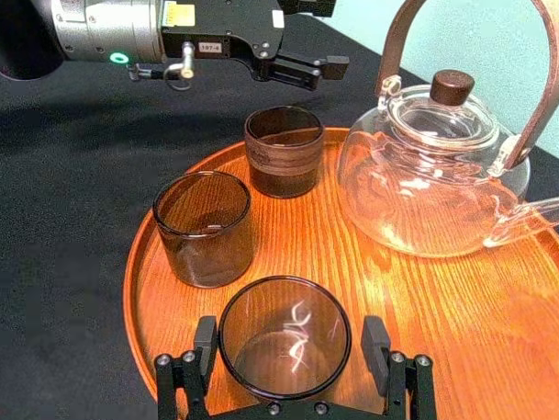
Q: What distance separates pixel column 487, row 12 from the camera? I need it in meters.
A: 0.42m or so.
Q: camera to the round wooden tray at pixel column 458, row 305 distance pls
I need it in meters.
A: 0.25m or so.
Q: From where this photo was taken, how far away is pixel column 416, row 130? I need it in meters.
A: Its depth is about 0.25m.
